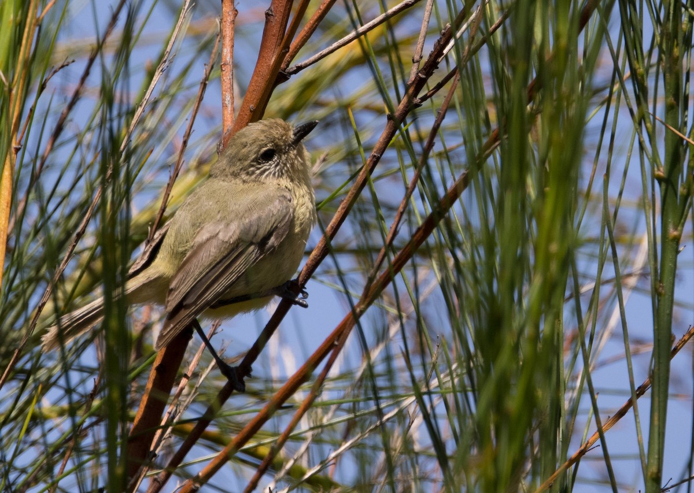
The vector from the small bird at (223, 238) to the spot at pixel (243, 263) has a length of 0.01 m.
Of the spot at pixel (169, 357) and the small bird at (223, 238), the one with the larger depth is the small bird at (223, 238).
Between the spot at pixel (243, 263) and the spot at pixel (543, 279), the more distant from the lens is the spot at pixel (243, 263).
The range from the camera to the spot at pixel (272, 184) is 0.31 m.
